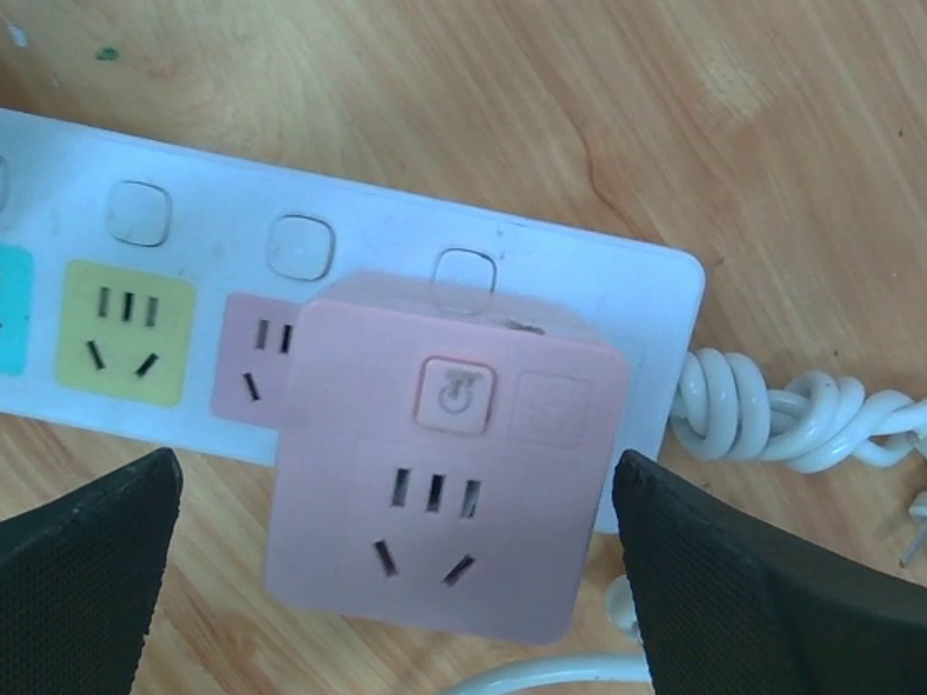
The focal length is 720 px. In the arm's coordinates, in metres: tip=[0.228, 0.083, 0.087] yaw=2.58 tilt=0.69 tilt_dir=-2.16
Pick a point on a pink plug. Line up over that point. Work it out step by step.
Pink plug: at (452, 409)
Spot straight below the gripper: (395, 464)
Error right in the picture: about 0.011 m
Error up in the picture: about 0.016 m
Picture right, in the arm's axes = (cos(yaw), sin(yaw)) = (cos(2.58), sin(2.58)) = (-0.846, 0.533)
Picture up, in the arm's axes = (-sin(yaw), cos(yaw)) = (-0.533, -0.846)
Move = error right * picture right + error up * picture up = 0.011 * (-0.846, 0.533) + 0.016 * (-0.533, -0.846) = (-0.018, -0.008) m
Goal = tip + move = (0.228, 0.083) + (-0.018, -0.008) = (0.210, 0.075) m
Length of the move = sqrt((-0.018)^2 + (-0.008)^2) = 0.01970 m
Lined up to begin with (within 0.02 m)? 0.01970 < 0.02, so yes
